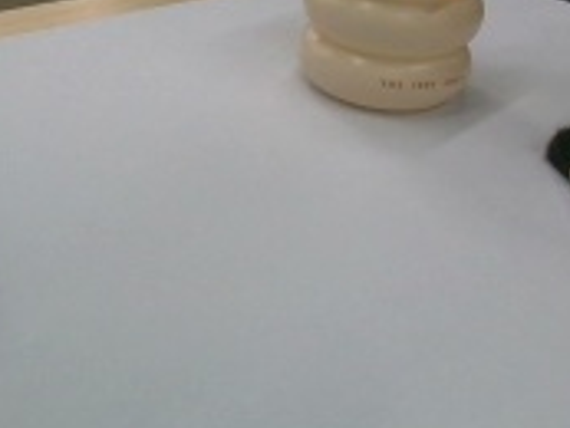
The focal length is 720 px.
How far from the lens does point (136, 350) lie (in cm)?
23.9

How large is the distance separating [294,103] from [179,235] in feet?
0.455

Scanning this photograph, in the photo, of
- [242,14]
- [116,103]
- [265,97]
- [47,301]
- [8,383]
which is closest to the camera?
[8,383]

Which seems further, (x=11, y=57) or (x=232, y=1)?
(x=232, y=1)

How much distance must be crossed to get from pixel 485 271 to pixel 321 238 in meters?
0.067

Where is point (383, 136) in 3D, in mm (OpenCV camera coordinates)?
(52, -41, 378)

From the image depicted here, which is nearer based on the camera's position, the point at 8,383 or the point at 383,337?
the point at 8,383

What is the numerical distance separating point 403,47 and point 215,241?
0.517 ft

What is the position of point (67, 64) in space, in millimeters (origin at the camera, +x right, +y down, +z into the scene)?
(-132, -91, 418)

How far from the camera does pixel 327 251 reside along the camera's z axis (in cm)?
29.2

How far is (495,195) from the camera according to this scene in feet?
1.114

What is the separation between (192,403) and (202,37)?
0.997 ft

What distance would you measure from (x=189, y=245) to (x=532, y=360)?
5.22 inches

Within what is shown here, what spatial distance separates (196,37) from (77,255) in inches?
9.33

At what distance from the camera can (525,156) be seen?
14.74 inches

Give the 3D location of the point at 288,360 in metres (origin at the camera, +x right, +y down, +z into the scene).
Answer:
(0.001, 0.048, 0.243)

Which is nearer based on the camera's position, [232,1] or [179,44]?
[179,44]

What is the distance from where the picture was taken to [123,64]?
425 millimetres

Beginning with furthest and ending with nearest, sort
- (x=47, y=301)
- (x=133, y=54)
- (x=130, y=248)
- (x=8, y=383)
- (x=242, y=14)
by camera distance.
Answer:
1. (x=242, y=14)
2. (x=133, y=54)
3. (x=130, y=248)
4. (x=47, y=301)
5. (x=8, y=383)

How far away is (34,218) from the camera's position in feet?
0.951

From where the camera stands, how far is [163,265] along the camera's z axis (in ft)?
0.903

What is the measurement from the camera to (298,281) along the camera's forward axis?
27.7 centimetres

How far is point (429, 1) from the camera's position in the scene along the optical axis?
36.0 cm
